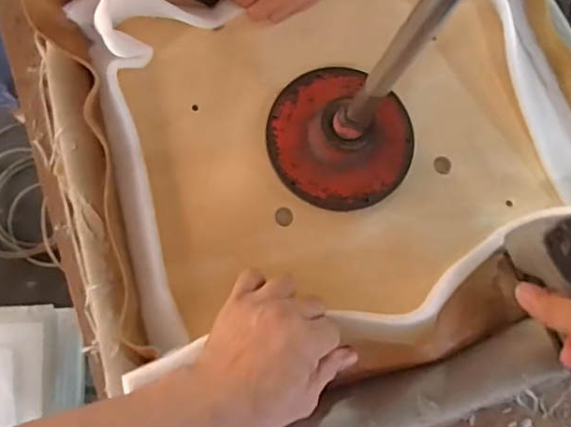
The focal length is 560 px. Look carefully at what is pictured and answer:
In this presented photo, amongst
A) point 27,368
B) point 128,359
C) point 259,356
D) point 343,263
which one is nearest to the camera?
point 259,356

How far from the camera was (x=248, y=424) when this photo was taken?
420mm

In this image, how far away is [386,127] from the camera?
0.557 m

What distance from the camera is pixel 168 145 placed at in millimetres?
557

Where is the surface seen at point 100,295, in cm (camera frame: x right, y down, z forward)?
(-16.7, 7.3, 50.9)

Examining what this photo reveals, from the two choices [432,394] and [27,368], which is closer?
[432,394]

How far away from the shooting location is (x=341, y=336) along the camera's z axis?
500 mm

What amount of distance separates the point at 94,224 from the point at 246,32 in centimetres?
25.5

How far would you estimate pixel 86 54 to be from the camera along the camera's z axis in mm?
553

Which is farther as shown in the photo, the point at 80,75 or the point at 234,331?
the point at 80,75

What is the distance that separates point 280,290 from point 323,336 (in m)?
0.052

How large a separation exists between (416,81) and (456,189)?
117 mm

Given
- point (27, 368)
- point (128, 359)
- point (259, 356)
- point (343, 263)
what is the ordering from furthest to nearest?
point (27, 368), point (343, 263), point (128, 359), point (259, 356)

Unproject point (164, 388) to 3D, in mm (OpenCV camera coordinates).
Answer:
(-90, 126, 426)

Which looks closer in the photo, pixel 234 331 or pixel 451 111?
pixel 234 331

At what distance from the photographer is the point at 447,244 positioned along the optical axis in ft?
1.830

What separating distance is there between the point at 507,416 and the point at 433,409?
0.117 metres

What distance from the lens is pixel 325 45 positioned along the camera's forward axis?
0.597 metres

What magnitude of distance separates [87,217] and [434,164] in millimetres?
344

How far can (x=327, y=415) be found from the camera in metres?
0.517

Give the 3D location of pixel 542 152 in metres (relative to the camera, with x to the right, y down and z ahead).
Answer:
(0.258, -0.064, 0.589)

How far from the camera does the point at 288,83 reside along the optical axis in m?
0.568

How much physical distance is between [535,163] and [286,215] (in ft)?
0.872
